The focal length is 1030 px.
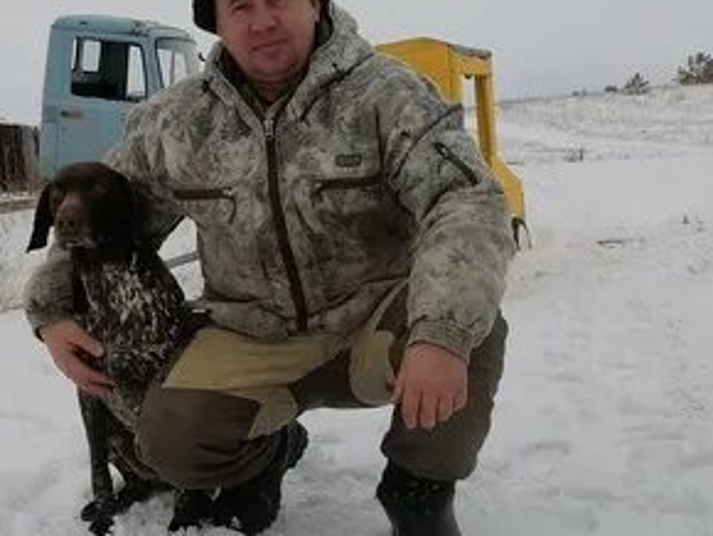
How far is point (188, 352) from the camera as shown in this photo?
287cm

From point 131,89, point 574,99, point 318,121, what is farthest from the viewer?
point 574,99

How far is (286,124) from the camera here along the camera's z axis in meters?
2.70

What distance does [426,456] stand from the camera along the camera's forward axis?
265cm

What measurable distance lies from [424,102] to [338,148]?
24 centimetres

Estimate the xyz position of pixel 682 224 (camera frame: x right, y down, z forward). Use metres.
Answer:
(2.73, -0.34, 9.10)

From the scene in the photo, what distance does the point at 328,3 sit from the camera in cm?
284

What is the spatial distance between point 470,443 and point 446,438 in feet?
0.23

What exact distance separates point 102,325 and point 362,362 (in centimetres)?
75

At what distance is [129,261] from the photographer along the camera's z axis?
2.90 m

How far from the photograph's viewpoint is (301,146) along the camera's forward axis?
2690 millimetres

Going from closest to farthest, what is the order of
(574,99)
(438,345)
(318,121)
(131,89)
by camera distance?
(438,345) → (318,121) → (131,89) → (574,99)

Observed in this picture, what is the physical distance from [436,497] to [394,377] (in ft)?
1.11

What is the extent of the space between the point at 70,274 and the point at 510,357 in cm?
259

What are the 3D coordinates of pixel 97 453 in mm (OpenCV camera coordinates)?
(-782, 559, 3016)

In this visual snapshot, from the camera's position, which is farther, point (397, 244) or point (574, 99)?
point (574, 99)

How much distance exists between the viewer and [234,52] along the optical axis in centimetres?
273

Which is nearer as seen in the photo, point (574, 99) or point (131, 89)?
point (131, 89)

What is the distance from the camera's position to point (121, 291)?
287cm

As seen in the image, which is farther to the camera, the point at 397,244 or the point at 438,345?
the point at 397,244

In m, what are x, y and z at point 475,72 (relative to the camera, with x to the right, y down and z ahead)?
(0.84, -1.38, 7.65)

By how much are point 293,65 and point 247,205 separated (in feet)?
1.25

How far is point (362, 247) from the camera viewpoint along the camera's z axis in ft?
9.15
